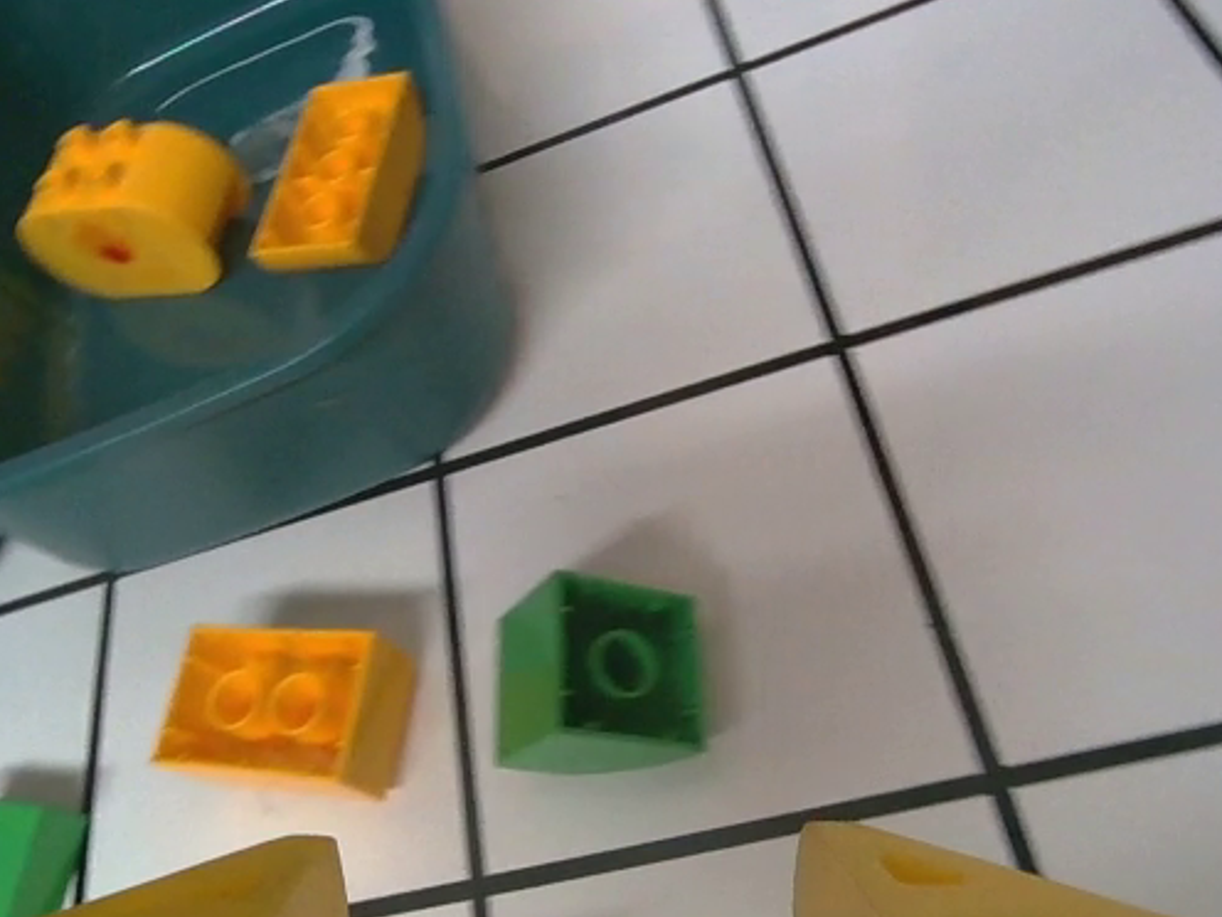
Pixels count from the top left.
what length is the orange lego at 267,701
Write numbers in words.
fifty-one millimetres

Distance from camera: which is greater, the green lego at 602,674 or the yellow lego at 356,156?
the yellow lego

Let's figure out how wide the orange lego at 267,701 is. Write numbers in words.
thirty millimetres

